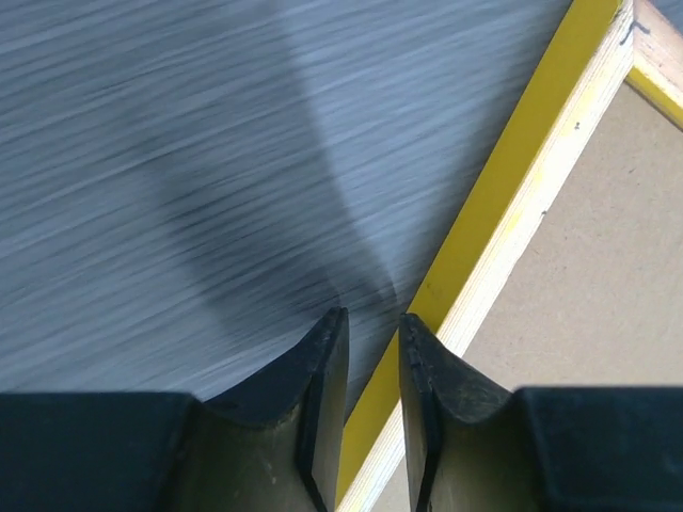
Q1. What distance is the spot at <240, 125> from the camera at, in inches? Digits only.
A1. 4.6

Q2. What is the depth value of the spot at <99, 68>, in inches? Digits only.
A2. 4.1

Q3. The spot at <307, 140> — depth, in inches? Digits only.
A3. 4.8

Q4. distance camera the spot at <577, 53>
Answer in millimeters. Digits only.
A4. 125

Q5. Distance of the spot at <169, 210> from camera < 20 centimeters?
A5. Yes.

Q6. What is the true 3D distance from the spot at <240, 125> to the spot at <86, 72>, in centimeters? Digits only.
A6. 3.3

